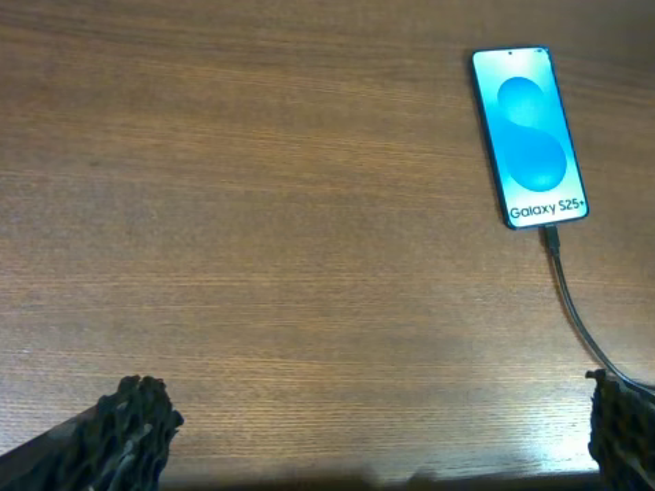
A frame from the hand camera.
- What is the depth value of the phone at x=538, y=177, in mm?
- about 370 mm
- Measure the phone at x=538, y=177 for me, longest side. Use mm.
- about 156 mm
